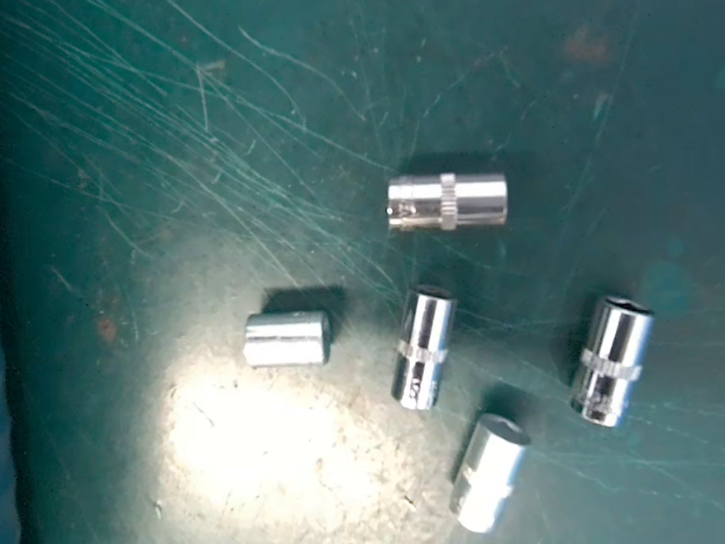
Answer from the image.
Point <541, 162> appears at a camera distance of 132 mm.
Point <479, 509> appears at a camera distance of 136 mm.
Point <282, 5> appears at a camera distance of 131 mm.
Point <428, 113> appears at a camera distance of 132 mm.
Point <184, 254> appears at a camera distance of 142 mm.
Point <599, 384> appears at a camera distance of 130 mm.
